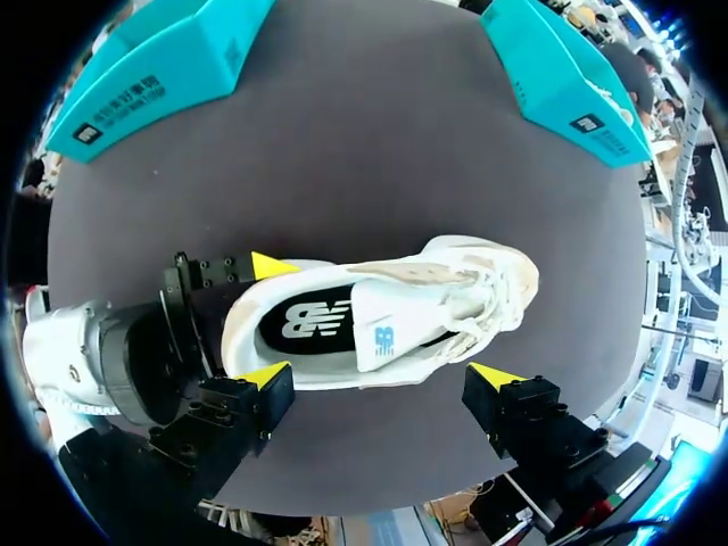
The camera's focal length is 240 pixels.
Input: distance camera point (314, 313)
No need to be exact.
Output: 19 centimeters
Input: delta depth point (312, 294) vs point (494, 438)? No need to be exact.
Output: 11 centimeters
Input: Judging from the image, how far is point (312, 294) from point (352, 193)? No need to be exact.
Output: 11 centimeters
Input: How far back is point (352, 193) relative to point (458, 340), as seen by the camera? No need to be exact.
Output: 6 centimeters
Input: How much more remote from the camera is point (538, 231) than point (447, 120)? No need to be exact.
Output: 4 centimeters
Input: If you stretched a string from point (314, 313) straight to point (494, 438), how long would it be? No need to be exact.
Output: 15 centimeters
